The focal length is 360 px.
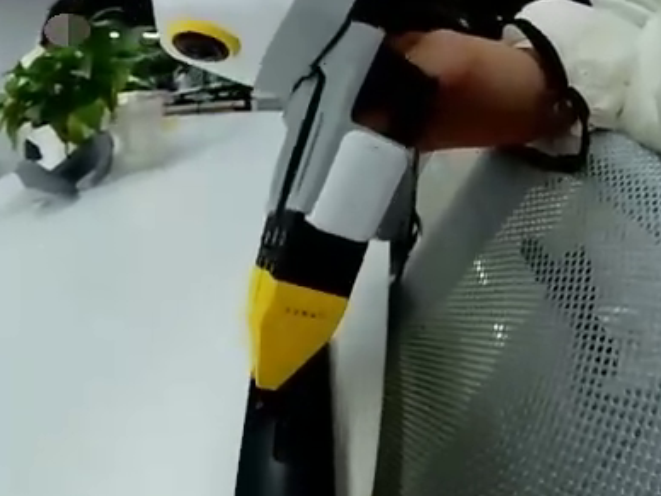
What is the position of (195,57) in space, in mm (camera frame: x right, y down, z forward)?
(-51, -82, 127)

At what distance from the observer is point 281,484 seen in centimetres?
9.8

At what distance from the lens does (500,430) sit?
0.12m

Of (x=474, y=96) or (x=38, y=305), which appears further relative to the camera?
(x=38, y=305)

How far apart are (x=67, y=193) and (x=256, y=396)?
493mm

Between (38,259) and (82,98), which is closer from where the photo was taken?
(38,259)

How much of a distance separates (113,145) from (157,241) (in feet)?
1.09

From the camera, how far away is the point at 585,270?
0.12 meters

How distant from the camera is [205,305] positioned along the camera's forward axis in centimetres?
22.3

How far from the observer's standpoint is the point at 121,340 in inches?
7.43

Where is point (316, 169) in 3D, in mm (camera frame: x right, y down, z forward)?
(-4, -22, 101)

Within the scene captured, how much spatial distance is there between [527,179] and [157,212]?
14.02 inches

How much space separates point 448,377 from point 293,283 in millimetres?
96

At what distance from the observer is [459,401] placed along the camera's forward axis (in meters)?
0.15

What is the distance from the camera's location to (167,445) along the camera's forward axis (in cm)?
13.0

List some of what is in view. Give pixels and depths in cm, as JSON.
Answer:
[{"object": "white table", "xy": [16, 396], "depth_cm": 13.7}, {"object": "potted plant", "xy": [63, 99], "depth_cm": 45.3}, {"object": "remote control", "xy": [281, 490], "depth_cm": 9.6}]

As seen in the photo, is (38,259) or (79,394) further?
(38,259)

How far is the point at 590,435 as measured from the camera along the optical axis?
0.09m
